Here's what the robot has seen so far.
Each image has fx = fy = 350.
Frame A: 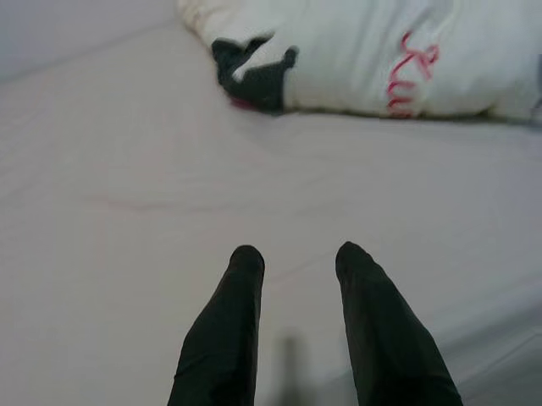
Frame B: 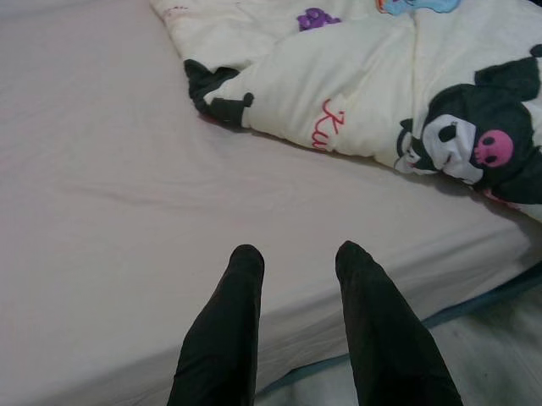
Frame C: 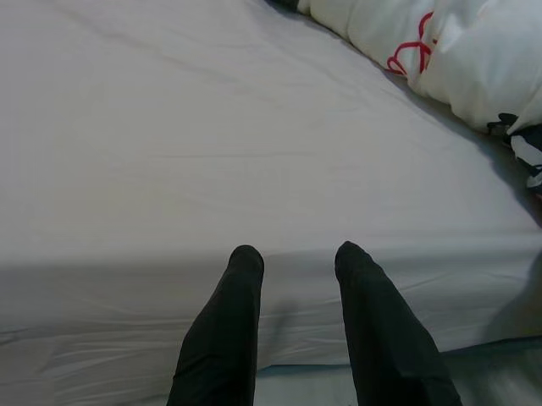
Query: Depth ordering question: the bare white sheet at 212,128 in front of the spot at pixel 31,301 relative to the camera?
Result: no
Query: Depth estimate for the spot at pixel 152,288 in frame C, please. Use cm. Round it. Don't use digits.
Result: nineteen centimetres
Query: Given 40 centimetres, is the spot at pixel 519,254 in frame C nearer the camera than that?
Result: yes
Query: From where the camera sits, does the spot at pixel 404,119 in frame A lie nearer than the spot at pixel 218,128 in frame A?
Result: yes
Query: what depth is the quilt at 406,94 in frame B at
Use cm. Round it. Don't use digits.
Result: forty centimetres
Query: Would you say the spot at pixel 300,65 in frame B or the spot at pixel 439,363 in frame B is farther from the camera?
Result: the spot at pixel 300,65 in frame B
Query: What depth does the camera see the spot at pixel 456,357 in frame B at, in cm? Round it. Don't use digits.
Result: seventy-four centimetres
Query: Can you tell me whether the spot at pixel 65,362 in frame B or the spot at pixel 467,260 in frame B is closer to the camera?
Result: the spot at pixel 65,362 in frame B
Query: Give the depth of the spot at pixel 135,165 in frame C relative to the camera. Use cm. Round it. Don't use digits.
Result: twenty-one centimetres
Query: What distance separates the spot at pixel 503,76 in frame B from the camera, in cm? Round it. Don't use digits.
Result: thirty-seven centimetres
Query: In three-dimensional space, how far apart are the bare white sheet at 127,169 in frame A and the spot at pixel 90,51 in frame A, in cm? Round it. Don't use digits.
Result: sixty-one centimetres
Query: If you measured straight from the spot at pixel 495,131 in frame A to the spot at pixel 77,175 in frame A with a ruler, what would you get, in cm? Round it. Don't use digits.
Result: forty-one centimetres
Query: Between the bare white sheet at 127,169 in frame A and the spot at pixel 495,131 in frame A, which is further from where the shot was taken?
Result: the bare white sheet at 127,169 in frame A
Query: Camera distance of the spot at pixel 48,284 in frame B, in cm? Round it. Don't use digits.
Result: thirty-eight centimetres
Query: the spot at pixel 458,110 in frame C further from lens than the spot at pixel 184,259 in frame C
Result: yes
